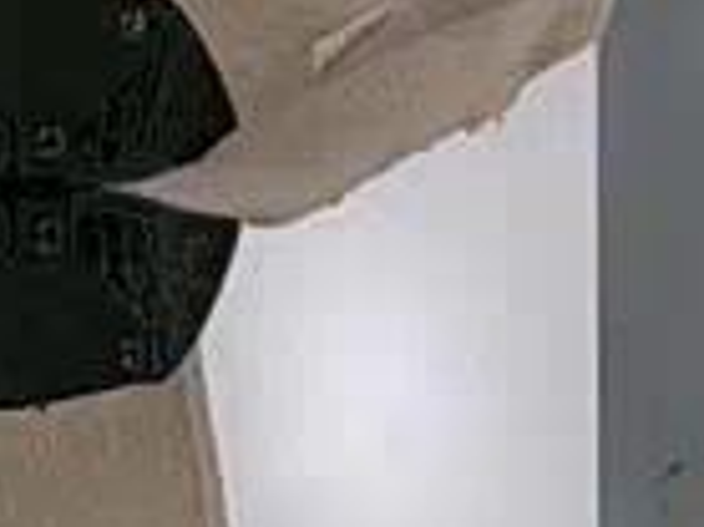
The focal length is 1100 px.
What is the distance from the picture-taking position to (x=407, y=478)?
53.9 cm

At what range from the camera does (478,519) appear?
1.907 feet

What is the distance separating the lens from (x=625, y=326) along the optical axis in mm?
2048

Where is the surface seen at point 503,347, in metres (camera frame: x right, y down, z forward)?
(0.078, 0.043, 0.559)

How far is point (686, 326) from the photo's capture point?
7.201 ft

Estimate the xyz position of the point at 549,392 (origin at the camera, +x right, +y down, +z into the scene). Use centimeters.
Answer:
(10.7, 7.0, 59.1)

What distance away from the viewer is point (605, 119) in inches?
72.78

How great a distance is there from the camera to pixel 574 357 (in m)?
0.598

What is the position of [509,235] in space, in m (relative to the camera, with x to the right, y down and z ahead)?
(0.078, -0.014, 0.539)

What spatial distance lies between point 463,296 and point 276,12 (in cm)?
18.9

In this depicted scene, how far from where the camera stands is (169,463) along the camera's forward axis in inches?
17.26

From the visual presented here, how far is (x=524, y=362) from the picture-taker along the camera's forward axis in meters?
0.572

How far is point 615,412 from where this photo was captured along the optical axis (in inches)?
82.64
